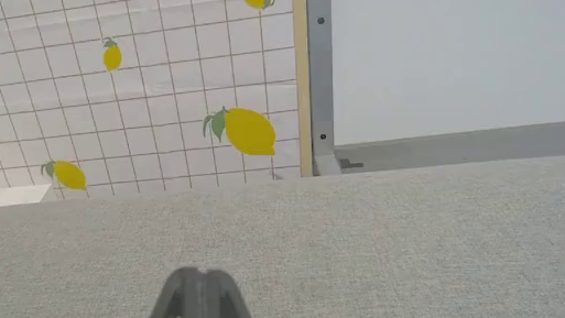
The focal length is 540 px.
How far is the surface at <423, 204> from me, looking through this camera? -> Roughly 0.386 m
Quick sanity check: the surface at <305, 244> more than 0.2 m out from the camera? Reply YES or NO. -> YES
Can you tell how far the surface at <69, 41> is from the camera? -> Roughly 0.856 m
